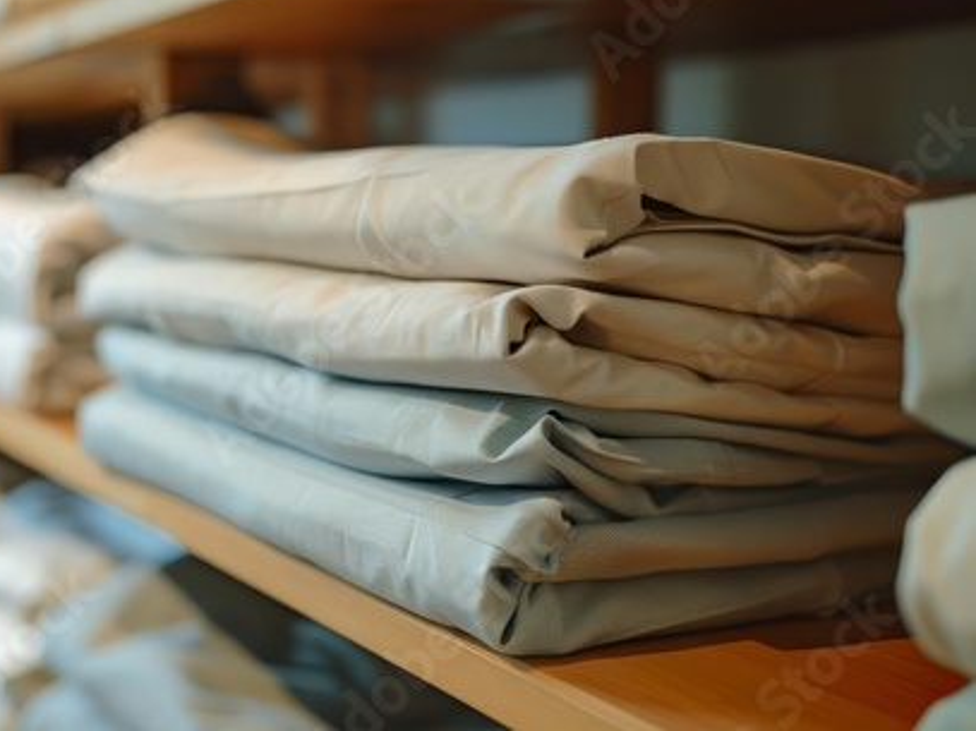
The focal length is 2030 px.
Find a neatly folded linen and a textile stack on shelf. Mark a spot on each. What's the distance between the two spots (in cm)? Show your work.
Neatly folded linen: at (488, 430), depth ≈ 88.8 cm
Textile stack on shelf: at (521, 367), depth ≈ 85.3 cm
Difference in the image plane ≈ 3.0 cm
Depth difference = 88.8 − 85.3 = 3.5 cm
Total distance = √(difference in the image plane² + depth difference²) = √(3.0² + 3.5²) = 4.6 cm
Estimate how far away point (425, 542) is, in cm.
90.4
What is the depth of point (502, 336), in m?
0.854
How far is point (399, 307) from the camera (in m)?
0.933
